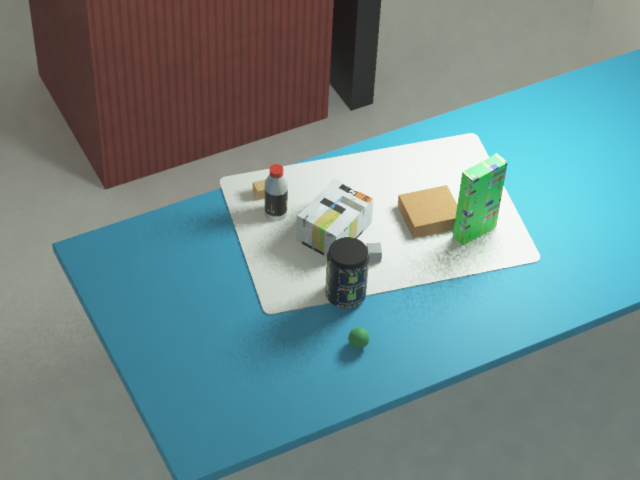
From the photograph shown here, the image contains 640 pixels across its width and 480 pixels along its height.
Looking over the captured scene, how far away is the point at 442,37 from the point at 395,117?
419 millimetres

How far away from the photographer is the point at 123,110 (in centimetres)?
405.3

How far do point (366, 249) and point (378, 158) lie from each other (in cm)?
42.5

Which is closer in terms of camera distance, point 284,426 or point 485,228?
point 284,426

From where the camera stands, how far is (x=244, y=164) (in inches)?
170.24

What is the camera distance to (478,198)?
3070 mm

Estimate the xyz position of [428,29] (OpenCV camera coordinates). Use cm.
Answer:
(34.9, -67.8, 477.7)

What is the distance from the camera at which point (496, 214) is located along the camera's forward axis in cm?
316.0

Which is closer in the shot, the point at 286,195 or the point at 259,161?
the point at 286,195

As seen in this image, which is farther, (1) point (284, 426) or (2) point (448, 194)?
(2) point (448, 194)

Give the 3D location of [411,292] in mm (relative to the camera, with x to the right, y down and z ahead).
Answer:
(189, 108, 3063)

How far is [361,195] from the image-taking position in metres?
3.137

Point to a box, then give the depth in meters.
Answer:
(428, 210), 3.172 meters

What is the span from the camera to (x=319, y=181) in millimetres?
3272

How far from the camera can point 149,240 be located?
3.138 m

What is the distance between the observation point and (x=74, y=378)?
148.52 inches

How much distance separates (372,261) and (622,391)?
1.021m

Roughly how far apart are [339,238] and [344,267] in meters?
0.072
